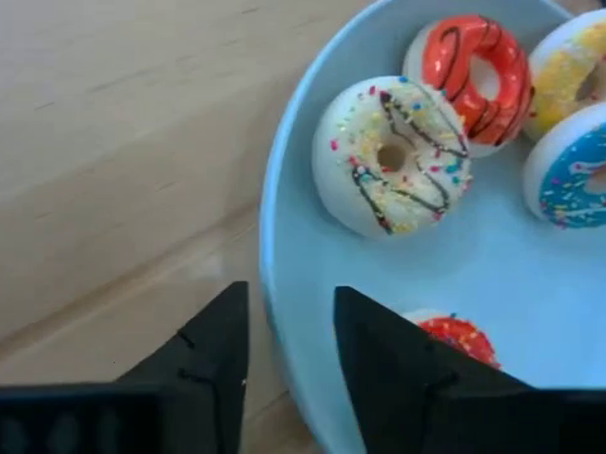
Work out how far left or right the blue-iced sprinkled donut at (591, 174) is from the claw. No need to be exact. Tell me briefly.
Something like 10 centimetres right.
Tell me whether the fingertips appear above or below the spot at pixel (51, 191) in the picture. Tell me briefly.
The fingertips appear below the spot at pixel (51, 191) in the picture.
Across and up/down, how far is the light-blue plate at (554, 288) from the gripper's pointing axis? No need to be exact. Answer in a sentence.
The alignment correction needed for the light-blue plate at (554, 288) in the end effector's frame is 11 centimetres right and 2 centimetres down.
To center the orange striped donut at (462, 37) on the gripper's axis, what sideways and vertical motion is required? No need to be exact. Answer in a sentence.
It's 5 centimetres right and 7 centimetres up in the gripper's frame.
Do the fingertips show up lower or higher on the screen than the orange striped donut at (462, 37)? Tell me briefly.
In the picture, the fingertips appear lower than the orange striped donut at (462, 37).
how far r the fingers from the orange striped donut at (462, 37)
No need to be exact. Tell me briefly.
Estimated at 10 centimetres.
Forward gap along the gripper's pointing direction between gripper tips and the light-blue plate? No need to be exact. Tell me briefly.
About 5 centimetres.
